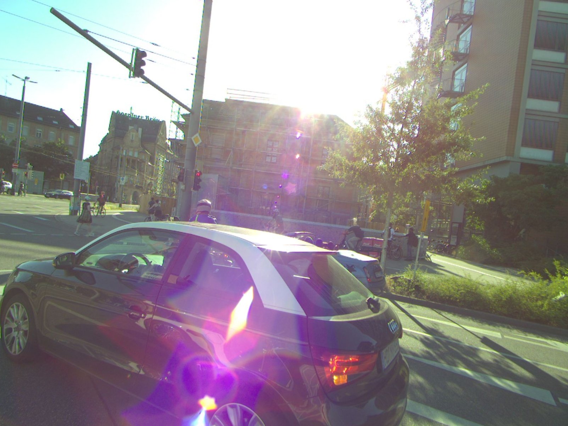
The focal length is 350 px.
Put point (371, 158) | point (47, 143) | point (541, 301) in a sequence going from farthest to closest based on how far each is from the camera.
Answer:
point (47, 143) → point (371, 158) → point (541, 301)

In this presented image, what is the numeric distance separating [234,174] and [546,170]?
27174mm

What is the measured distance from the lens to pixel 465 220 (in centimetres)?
3273

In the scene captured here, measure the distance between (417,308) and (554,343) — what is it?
254cm

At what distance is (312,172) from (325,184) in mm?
1819

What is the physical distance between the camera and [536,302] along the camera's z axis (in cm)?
845

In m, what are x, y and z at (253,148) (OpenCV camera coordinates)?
(-3.39, -6.77, 38.13)

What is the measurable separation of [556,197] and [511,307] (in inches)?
724

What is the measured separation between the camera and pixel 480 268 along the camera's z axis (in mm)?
20193

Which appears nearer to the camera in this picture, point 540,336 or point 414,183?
point 540,336

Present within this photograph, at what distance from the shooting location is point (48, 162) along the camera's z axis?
71391 millimetres

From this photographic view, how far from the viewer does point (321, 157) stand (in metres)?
39.1

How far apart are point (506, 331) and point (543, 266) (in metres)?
14.8

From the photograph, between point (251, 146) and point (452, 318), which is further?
point (251, 146)

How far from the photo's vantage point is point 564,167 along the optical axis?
79.2 feet

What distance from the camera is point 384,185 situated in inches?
378

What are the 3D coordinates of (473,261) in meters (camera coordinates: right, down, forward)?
(13.28, 3.25, 25.14)

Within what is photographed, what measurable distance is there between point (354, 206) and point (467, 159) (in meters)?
28.6

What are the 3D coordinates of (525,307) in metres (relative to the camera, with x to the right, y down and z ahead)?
(5.63, 2.13, 8.40)

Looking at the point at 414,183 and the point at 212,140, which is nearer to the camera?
the point at 414,183

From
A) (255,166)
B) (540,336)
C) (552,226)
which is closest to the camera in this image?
(540,336)

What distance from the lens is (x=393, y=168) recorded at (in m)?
9.64

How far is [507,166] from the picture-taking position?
27696 mm
